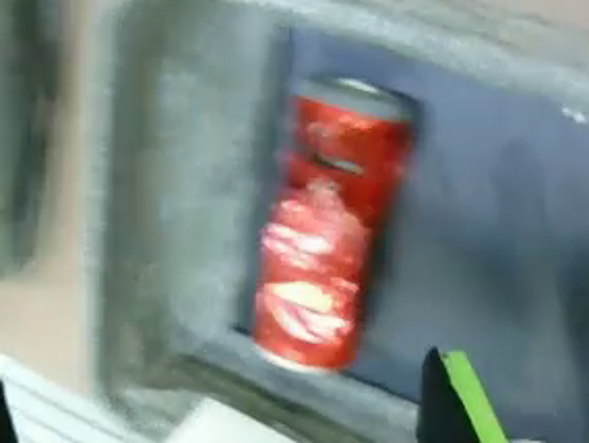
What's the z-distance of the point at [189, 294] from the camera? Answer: 15.5 inches.
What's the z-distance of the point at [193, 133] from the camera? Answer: 13.7 inches.
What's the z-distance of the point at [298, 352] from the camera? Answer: 13.4 inches.
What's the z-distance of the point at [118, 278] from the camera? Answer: 13.7 inches.
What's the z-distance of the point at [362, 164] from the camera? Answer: 12.6 inches.
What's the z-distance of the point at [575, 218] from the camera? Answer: 12.9 inches.
